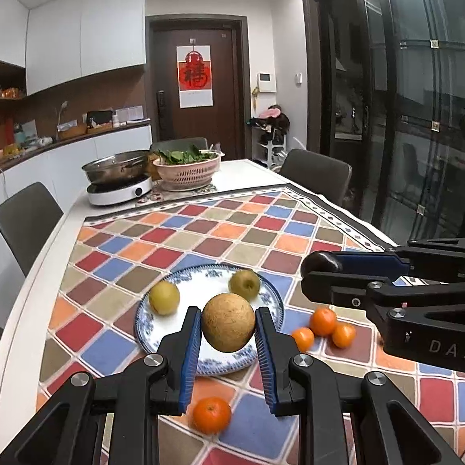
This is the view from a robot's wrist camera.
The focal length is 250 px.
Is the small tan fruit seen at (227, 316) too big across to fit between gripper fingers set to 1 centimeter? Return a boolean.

True

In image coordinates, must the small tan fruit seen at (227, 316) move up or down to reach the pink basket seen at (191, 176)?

Up

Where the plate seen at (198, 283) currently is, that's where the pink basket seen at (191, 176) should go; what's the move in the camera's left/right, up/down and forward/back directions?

Right: 7.1 centimeters / down: 30.2 centimeters / back: 37.6 centimeters

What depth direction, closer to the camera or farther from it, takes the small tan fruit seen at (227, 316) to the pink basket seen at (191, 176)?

Farther

